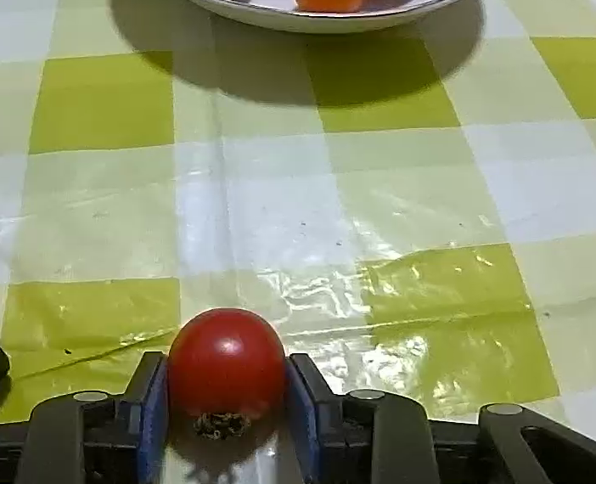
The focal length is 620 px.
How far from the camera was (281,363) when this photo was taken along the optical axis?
0.455ft

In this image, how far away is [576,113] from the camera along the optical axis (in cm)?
24.3

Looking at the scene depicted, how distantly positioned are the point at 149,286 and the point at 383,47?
5.78 inches

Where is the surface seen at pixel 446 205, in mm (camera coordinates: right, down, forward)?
(51, -12, 211)

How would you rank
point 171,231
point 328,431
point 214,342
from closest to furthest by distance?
point 328,431
point 214,342
point 171,231

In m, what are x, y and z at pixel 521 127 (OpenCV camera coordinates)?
(0.089, -0.044, 0.236)

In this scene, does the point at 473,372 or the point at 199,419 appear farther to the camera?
the point at 473,372

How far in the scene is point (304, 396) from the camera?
0.116m

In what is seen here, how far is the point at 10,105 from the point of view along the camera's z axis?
0.224 meters

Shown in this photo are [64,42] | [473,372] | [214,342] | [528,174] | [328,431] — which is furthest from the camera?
[64,42]

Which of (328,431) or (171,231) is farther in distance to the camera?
(171,231)

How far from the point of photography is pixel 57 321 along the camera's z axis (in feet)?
0.573

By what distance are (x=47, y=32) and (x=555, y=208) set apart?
22.2 cm

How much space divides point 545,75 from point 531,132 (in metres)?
0.040

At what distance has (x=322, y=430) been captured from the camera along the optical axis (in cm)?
10.3

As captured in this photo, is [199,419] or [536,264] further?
[536,264]

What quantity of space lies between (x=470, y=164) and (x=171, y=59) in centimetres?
12.6

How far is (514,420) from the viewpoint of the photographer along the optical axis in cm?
9.0

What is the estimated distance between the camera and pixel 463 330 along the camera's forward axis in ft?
0.603

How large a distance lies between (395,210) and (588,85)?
0.123 meters

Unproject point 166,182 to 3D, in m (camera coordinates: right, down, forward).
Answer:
(-0.044, -0.020, 0.209)

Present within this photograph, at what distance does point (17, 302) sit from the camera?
176 millimetres

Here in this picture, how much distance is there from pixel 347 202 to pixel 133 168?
74mm
